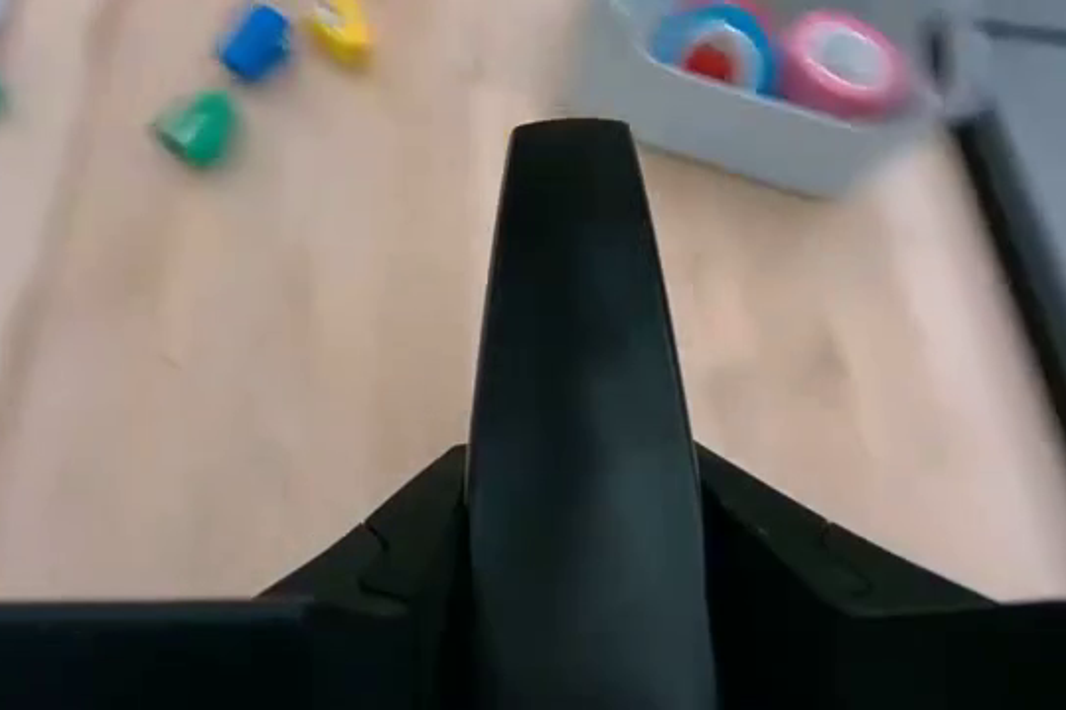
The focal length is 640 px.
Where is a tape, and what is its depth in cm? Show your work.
Position in the image: (843, 66)
Endpoints: (783, 47), (909, 86)
Apparent size = √((909 - 783)² + (86 - 47)²) = 132 px
Real size ≈ 6.7 cm
Depth = focal length × real size / apparent size = 640 × 6.7 / 132 = 32.5 cm
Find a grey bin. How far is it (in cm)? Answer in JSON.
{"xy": [772, 141], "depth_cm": 32.6}
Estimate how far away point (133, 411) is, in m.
0.26
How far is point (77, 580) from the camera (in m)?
0.23
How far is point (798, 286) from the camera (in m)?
0.34
